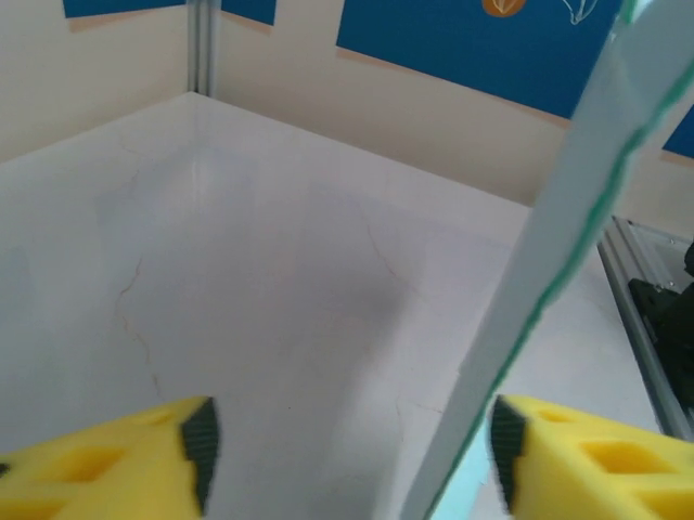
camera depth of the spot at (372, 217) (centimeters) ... 54.3
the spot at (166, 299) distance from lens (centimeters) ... 36.0
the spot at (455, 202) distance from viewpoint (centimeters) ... 63.1
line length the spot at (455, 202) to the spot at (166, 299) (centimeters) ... 43.1
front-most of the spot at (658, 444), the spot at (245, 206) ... spot at (658, 444)
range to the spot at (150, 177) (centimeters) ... 50.2
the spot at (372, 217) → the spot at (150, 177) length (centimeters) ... 27.2
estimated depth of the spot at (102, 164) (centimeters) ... 49.9
